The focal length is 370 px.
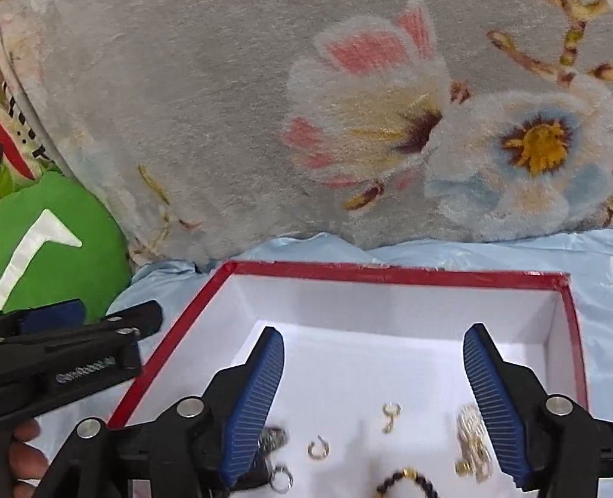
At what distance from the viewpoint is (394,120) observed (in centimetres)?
32.5

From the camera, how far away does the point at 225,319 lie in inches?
15.00

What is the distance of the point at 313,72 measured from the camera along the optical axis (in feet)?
1.016

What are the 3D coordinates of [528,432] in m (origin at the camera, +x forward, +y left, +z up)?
(0.062, -0.046, -0.041)

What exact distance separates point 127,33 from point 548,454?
467 millimetres

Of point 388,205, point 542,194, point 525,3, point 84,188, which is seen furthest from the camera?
point 84,188

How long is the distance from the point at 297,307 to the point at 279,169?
0.154m

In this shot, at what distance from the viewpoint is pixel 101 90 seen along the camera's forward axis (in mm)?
393

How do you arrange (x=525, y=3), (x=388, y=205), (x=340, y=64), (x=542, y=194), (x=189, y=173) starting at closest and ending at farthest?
(x=525, y=3) → (x=340, y=64) → (x=542, y=194) → (x=388, y=205) → (x=189, y=173)

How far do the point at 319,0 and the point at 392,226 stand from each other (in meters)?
0.266

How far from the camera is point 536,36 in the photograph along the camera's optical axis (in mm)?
223

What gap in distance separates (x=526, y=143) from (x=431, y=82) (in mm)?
110

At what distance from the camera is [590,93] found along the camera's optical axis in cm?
23.5

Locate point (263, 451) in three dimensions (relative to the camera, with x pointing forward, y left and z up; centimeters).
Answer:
(28.1, 4.3, -17.1)

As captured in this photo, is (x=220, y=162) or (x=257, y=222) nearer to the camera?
(x=220, y=162)

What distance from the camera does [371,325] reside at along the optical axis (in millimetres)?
351

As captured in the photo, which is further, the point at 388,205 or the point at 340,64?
the point at 388,205

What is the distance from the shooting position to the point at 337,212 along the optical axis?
434 mm

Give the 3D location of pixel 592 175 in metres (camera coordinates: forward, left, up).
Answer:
(0.294, -0.292, 0.077)

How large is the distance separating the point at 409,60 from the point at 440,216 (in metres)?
0.190

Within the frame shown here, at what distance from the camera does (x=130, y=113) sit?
40.6cm

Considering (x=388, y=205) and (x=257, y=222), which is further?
(x=257, y=222)

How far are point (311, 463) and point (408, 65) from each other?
0.346m
